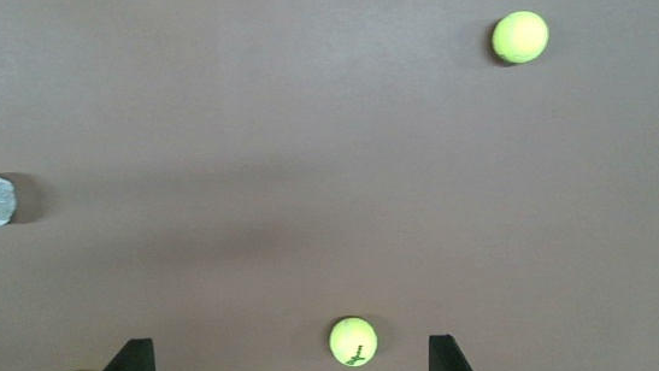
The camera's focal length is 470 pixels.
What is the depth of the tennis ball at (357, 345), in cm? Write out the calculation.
Physical span: about 6.5 cm
Opposite edges: (336, 324), (369, 358)
Apparent span = sqrt((369 - 336)^2 + (358 - 324)^2) = 47 px
Depth = focal length * physical span / apparent span = 470 * 6.5 / 47 = 65.0 cm
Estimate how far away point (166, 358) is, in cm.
72.7
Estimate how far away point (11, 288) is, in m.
0.705
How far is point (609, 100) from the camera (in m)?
0.659
